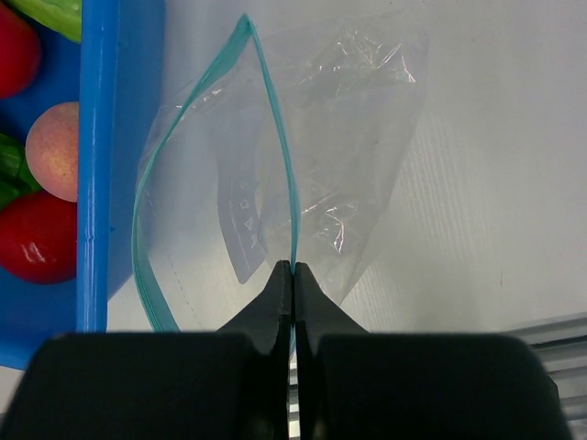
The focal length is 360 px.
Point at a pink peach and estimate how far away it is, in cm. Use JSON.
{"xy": [51, 139], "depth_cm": 24.6}
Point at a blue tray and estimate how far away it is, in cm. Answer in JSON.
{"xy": [115, 86], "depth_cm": 19.4}
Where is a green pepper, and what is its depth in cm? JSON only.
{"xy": [60, 16], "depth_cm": 25.6}
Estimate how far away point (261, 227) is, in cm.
33.0
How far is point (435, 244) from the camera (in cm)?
31.4
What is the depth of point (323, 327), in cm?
8.2
